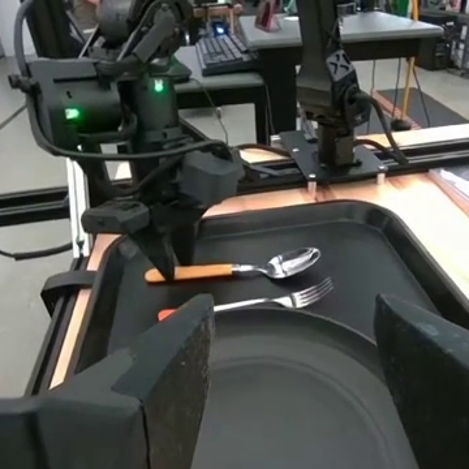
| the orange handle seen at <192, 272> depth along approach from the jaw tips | 32.8 cm |
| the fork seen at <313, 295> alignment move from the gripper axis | right: 4.4 cm / down: 15.2 cm |
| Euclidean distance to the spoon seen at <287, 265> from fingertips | 36.9 cm |
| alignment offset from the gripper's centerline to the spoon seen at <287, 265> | right: 2.0 cm / down: 14.1 cm |
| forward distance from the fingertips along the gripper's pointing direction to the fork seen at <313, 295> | 29.2 cm |
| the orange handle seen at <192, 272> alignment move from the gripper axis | left: 8.5 cm / down: 14.4 cm |
